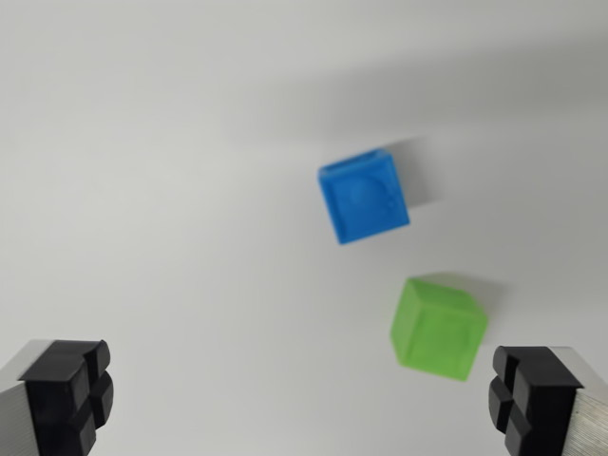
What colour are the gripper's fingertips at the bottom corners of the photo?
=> The gripper's fingertips are black.
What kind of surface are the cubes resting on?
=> A plain, pale flat surface
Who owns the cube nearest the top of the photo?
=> I can't tell who owns that cube from the photo.
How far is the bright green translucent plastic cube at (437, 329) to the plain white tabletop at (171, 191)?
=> 24.0 centimeters
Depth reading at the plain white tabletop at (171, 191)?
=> 40.0 centimeters
